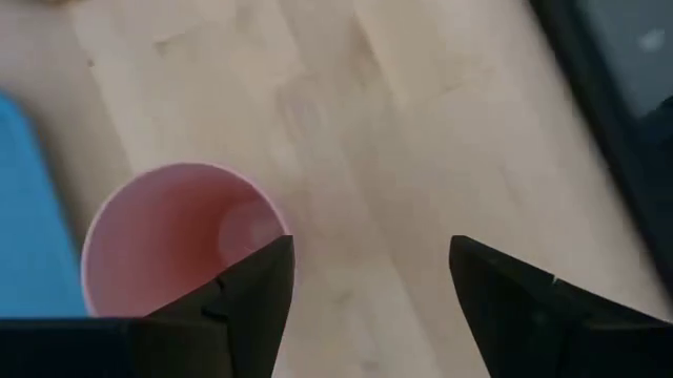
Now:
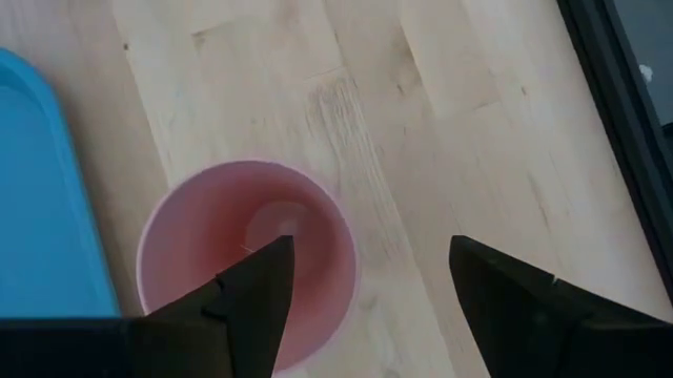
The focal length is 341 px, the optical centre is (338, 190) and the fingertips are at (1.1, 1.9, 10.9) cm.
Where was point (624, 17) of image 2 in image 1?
out of view
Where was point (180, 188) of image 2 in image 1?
[123, 191]
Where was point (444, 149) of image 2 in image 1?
[410, 140]
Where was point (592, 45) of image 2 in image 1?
[559, 27]
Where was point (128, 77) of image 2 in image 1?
[95, 92]
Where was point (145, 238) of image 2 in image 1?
[89, 241]
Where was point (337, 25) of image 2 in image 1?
[294, 25]
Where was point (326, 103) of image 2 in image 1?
[288, 103]
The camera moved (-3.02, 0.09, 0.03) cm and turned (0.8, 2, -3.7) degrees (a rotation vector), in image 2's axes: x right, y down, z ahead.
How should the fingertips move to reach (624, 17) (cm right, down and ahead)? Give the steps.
Match in image 1: out of view, so can't triangulate
Depth ≈ 23.0 cm
Right of the camera ≈ 19.5 cm
Down from the camera ≈ -11.9 cm
Offset = (right, down, depth) - fingertips = (19.5, -11.9, 23.0) - (1.1, 1.9, 10.9) = (18.4, -13.8, 12.1) cm
Between the fingers? no
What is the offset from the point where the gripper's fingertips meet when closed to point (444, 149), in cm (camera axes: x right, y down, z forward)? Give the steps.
Match in image 1: (410, 140)
Lens distortion: small
With the camera's turn undone = (410, 140) rotated by (-0.8, -2, 3.7) degrees = (400, 149)
Shift in x = 400 - 444 = -44 px
Pixels from centre = 400 - 338 = 62 px
Depth = (focal length · move right - pixels from centre · move ahead) / shift = (341 · (-3.02) - 62 · 0.03) / (-44) = (-1029.82 - 1.86) / (-44) = -1031.68 / (-44) = 23.4 cm
Right of the camera = (x - centre x) · depth / focal length = (444 - 338) · 23.4 / 341 = 7.3 cm
Down from the camera = (y - centre y) · depth / focal length = (149 - 190) · 23.4 / 341 = -2.8 cm
Offset = (right, down, depth) - fingertips = (7.3, -2.8, 23.4) - (1.1, 1.9, 10.9) = (6.2, -4.7, 12.5) cm
Between the fingers? no
